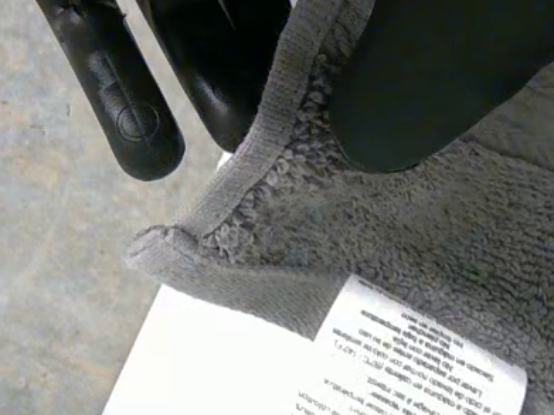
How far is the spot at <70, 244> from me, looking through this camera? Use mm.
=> 556 mm.
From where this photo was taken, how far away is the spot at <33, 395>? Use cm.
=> 57.7 cm.
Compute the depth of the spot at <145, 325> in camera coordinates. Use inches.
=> 23.0 in.
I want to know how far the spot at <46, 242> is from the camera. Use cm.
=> 54.9 cm.
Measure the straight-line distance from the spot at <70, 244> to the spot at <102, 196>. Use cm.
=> 5.6 cm.
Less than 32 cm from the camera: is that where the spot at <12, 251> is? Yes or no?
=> No.
